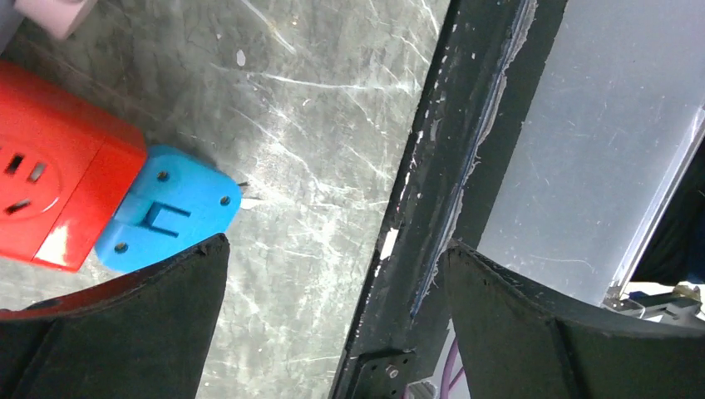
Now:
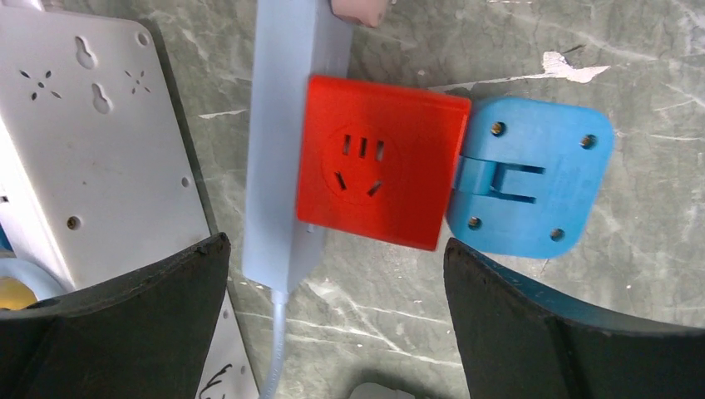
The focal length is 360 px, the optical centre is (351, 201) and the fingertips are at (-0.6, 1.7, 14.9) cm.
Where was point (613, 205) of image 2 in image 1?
[255, 295]
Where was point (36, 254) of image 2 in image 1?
out of view
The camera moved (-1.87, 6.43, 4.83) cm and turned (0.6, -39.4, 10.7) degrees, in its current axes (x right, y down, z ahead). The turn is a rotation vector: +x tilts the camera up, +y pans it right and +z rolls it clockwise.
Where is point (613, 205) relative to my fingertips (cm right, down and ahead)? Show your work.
In image 1: (255, 295)
Lens distortion: small
Corrected for the turn = (255, 295) rotated by (-0.6, 39.4, -10.7) degrees = (536, 299)
Disparity in y = 299 − 205 = 94 px
Pixels from centre = 299 − 201 = 98 px
Depth = (focal length × move down − pixels from centre × move ahead) ÷ disparity = (360 × 6.43 − 98 × 4.83) ÷ 94 = (2314.8 − 473.34) ÷ 94 = 1841.46 ÷ 94 = 19.6 cm
Right of the camera = (x − centre x) × depth ÷ focal length = (613 − 351) × 19.6 ÷ 360 = 14.3 cm
Down from the camera = (y − centre y) × depth ÷ focal length = (205 − 201) × 19.6 ÷ 360 = 0.2 cm
Offset = (right, down, depth) − fingertips = (14.3, 0.2, 19.6) − (-0.6, 1.7, 14.9) = (14.9, -1.5, 4.7) cm
Between the fingers? no
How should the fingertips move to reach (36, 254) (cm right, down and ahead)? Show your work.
In image 1: out of view, so can't triangulate
Depth by eye ≈ 14.0 cm
Right of the camera ≈ -12.4 cm
Down from the camera ≈ 2.1 cm
Offset = (right, down, depth) − fingertips = (-12.4, 2.1, 14.0) − (-0.6, 1.7, 14.9) = (-11.8, 0.4, -0.9) cm
Between the fingers? no
